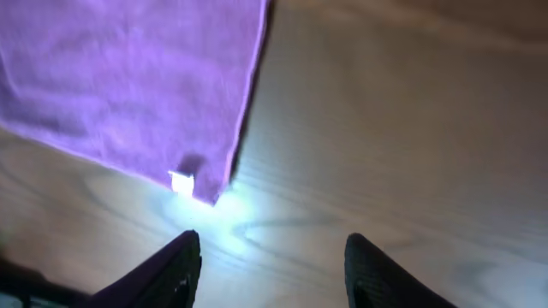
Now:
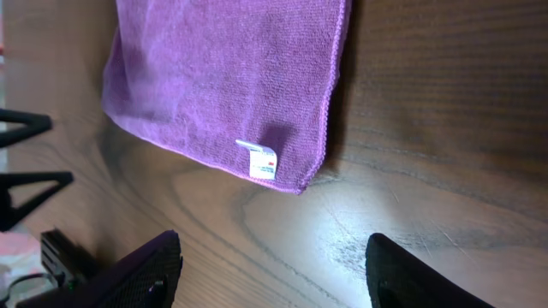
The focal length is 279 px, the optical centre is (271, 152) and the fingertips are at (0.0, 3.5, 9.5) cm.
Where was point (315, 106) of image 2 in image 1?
[222, 149]
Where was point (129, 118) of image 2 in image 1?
[24, 125]
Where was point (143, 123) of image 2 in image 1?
[46, 132]
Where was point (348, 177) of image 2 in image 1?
[239, 191]
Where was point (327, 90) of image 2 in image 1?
[232, 143]
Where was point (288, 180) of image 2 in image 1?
[204, 195]
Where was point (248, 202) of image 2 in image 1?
[167, 201]
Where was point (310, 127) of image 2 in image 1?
[218, 162]
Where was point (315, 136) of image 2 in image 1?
[222, 168]
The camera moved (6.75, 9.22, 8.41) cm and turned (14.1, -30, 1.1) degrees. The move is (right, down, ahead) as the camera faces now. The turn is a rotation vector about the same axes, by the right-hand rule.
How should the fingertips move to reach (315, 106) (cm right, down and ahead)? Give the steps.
In image 1: (222, 149)
Lens distortion: small
Corrected for the turn = (222, 149) rotated by (-14.1, 30, -1.1) degrees = (375, 222)
Disparity in y = 222 - 106 = 116 px
Pixels from centre = 222 - 152 = 70 px
Depth = (focal length × move down - pixels from centre × move ahead) / disparity = (279 × 9.22 - 70 × 8.41) / 116 = (2572.38 - 588.7) / 116 = 1983.68 / 116 = 17.1 cm
Right of the camera = (x - centre x) × depth / focal length = (315 - 271) × 17.1 / 279 = 2.7 cm
Down from the camera = (y - centre y) × depth / focal length = (106 - 152) × 17.1 / 279 = -2.8 cm
From the fingertips = (right, down, depth) - fingertips = (2.7, -2.8, 17.1) - (0.0, 3.5, 9.5) = (2.7, -6.3, 7.6) cm
Between the fingers? no
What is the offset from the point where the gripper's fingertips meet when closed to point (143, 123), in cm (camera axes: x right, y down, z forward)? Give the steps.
In image 1: (46, 132)
Lens distortion: small
Corrected for the turn = (46, 132) rotated by (-14.1, 30, -1.1) degrees = (227, 202)
Disparity in x = 227 - 143 = 84 px
Pixels from centre = 227 - 271 = -44 px
Depth = (focal length × move right - pixels from centre × move ahead) / disparity = (279 × 6.75 - (-44) × 8.41) / 84 = (1883.25 - (-370.04)) / 84 = 2253.29 / 84 = 26.8 cm
Right of the camera = (x - centre x) × depth / focal length = (143 - 271) × 26.8 / 279 = -12.3 cm
Down from the camera = (y - centre y) × depth / focal length = (123 - 152) × 26.8 / 279 = -2.8 cm
From the fingertips = (right, down, depth) - fingertips = (-12.3, -2.8, 26.8) - (0.0, 3.5, 9.5) = (-12.3, -6.3, 17.3) cm
Between the fingers? no
